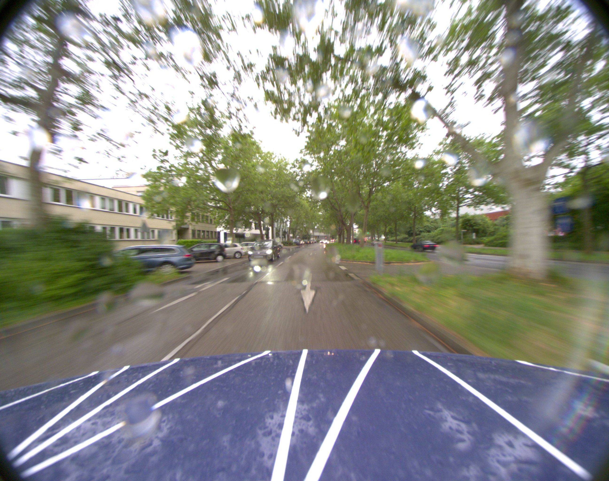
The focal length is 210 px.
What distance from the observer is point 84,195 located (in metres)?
19.7

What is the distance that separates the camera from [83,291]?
5479 millimetres

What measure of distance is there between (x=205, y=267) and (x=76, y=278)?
26.3ft

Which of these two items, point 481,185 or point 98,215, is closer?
point 98,215

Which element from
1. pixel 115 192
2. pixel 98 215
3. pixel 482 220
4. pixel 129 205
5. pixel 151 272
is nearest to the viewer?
pixel 151 272

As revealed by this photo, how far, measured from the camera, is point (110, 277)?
634 cm

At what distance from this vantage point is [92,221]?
19235mm

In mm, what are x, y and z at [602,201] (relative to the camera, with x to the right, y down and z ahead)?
(23795, -3314, 17162)

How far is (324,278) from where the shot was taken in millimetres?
9069

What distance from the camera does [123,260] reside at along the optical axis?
723 cm

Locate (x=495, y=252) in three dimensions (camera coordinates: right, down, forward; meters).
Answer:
(18.14, 0.90, 20.41)

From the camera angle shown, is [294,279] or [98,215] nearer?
[294,279]

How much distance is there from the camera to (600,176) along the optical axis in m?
14.2

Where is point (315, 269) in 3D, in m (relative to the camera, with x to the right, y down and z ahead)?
(0.51, 1.43, 11.43)

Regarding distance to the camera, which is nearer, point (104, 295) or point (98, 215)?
point (104, 295)

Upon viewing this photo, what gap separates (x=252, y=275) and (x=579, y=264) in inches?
792

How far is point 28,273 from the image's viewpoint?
4.77m

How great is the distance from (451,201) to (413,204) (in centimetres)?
813

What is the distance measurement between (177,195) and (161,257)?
1016cm

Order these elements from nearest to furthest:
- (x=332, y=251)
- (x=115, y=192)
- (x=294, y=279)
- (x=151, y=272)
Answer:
(x=294, y=279), (x=151, y=272), (x=332, y=251), (x=115, y=192)

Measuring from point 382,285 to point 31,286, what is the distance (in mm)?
8609

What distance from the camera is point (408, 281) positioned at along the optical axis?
23.4 ft

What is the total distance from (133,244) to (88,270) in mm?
21800
